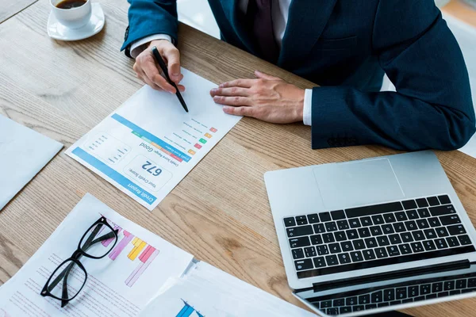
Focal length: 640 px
How far into the scene is the black pen, counting from the camera? Use a full sentence.
The range from the camera to the black pen is 1.099m.
How do the black laptop key located at (x=374, y=209) and the eyeglasses compare in size? Which is bigger? Use a full sentence.
Size-wise, of the black laptop key located at (x=374, y=209) and the eyeglasses, the bigger one is the eyeglasses.
Give an estimate of the overall length of the laptop keyboard located at (x=375, y=236). Use a full sentence.
Tip to tip, the laptop keyboard located at (x=375, y=236) measures about 0.253m.
